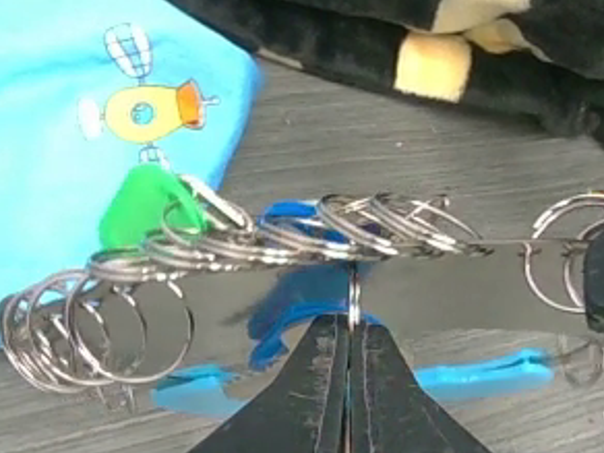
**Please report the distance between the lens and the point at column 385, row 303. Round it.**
I'd say 15 cm.

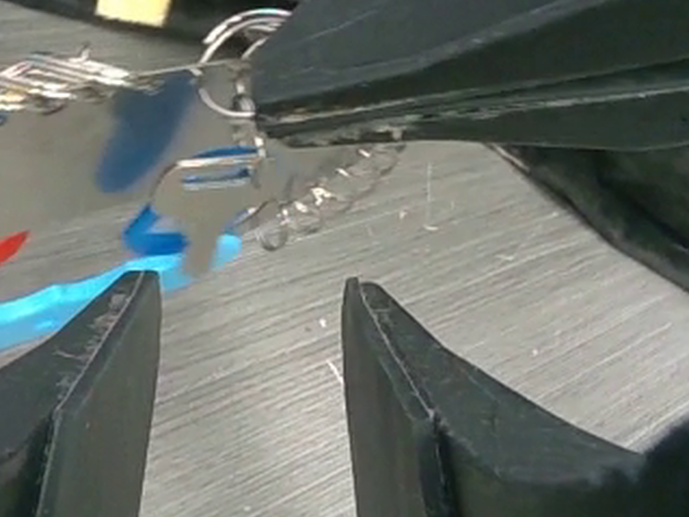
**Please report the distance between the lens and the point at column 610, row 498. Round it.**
I'd say 4 cm.

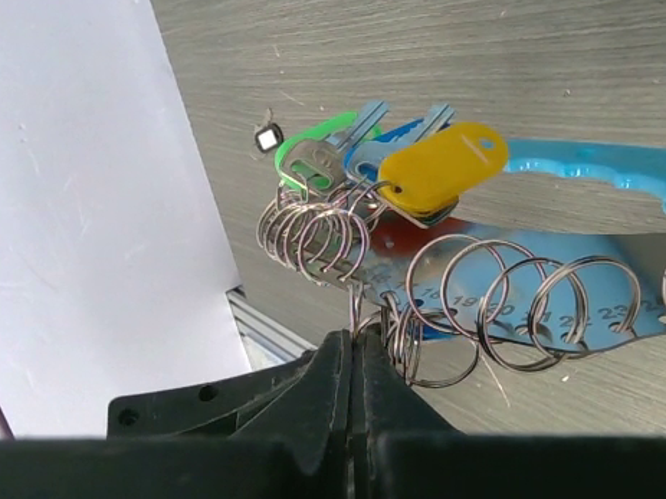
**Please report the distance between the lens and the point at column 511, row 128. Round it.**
I'd say 32 cm.

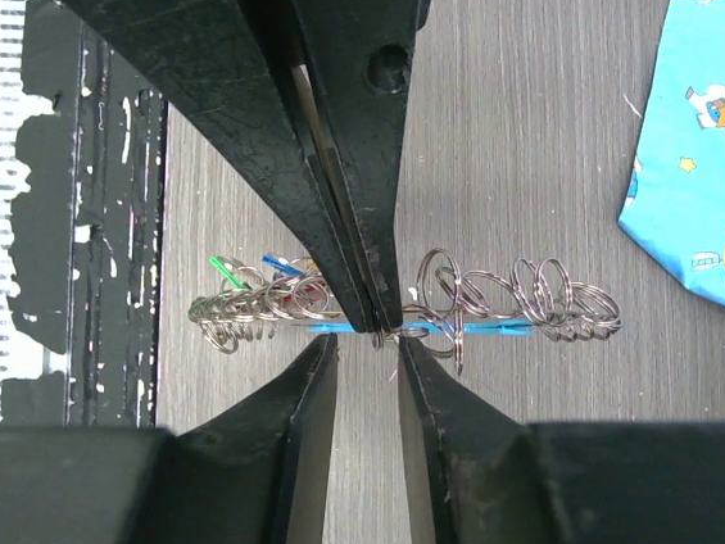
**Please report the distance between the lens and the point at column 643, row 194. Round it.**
I'd say 39 cm.

